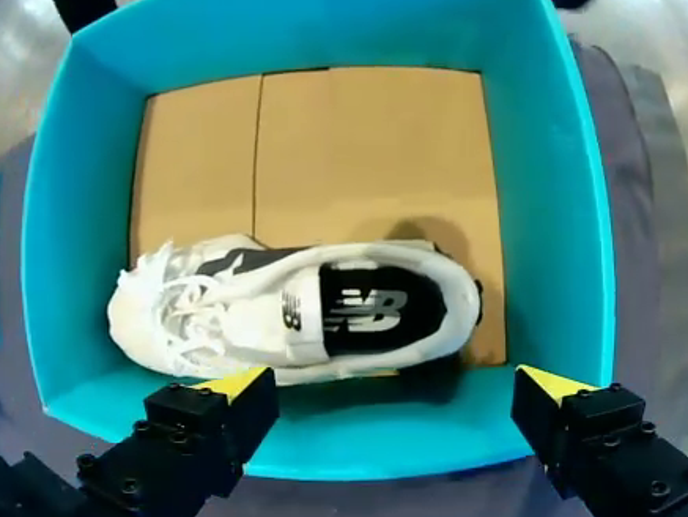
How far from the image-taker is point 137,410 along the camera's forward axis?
0.593 ft

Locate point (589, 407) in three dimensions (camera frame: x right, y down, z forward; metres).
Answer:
(0.061, 0.040, 0.062)

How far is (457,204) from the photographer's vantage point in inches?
10.29

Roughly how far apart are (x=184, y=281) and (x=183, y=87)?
0.748 ft

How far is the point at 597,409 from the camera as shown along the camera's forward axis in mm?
59

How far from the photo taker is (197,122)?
28.4cm

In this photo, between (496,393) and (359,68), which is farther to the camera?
(359,68)

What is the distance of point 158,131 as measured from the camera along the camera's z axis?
0.287 metres

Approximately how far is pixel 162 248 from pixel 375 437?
17.2 cm

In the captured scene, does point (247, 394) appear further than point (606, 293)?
No

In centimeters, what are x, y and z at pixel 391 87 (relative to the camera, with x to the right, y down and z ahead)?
(3.8, -15.4, 26.8)

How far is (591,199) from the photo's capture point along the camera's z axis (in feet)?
0.425

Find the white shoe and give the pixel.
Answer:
[296, 314]

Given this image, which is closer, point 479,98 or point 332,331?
point 332,331

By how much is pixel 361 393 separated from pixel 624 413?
0.190 metres

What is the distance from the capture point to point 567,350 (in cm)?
15.7

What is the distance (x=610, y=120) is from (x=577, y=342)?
0.277 meters

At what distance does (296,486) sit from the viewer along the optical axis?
0.887 feet
